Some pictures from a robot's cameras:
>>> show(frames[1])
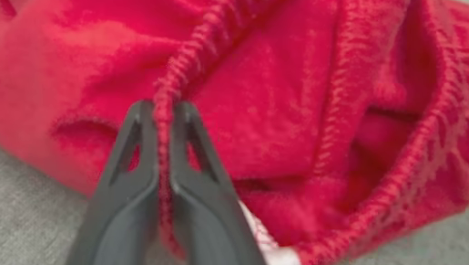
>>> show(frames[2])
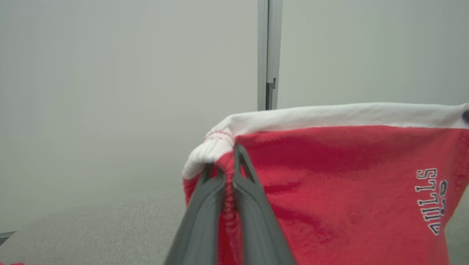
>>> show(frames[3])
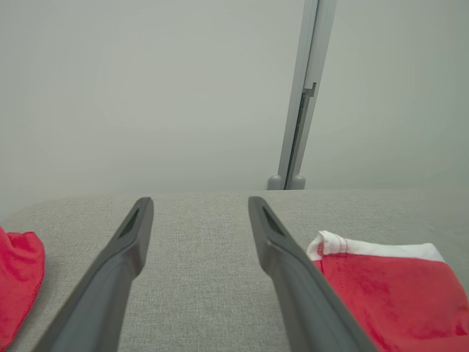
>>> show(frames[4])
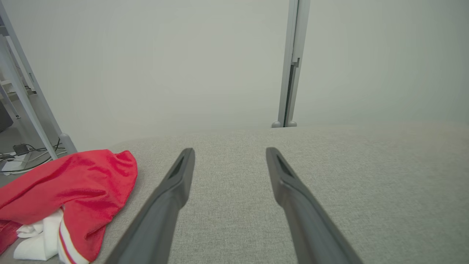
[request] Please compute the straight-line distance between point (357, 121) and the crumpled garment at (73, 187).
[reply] 0.998 meters
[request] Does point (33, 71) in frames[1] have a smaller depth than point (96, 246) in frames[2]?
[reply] yes
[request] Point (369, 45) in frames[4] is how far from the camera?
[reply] 0.670 meters
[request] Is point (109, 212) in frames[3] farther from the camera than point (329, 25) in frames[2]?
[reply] no
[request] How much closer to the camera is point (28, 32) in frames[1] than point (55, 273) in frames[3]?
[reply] 0.117 meters
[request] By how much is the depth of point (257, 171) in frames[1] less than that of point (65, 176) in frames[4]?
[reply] 0.139 meters
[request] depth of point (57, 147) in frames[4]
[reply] 0.941 meters
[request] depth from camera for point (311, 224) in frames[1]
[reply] 0.123 meters
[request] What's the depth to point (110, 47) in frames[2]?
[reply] 0.546 meters
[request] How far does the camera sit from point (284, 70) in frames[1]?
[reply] 0.119 meters
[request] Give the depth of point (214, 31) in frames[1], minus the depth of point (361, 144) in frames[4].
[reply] -0.270 meters
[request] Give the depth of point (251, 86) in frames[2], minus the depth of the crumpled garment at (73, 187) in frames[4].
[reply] 0.436 meters
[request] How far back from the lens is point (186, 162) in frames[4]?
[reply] 0.088 meters
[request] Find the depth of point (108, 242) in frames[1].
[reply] 0.068 meters
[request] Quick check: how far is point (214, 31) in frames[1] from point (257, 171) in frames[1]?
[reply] 0.037 meters
